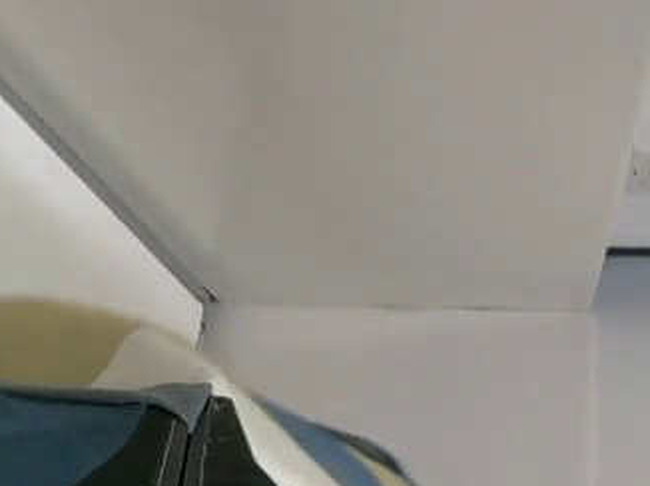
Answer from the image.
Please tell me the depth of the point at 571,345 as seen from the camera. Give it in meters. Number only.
1.102
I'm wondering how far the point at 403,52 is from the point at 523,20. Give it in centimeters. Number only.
8.8
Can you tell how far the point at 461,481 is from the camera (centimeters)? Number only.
106.3
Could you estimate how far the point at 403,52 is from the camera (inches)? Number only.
24.5
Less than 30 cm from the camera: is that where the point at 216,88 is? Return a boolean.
false
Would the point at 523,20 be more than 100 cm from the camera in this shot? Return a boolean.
false
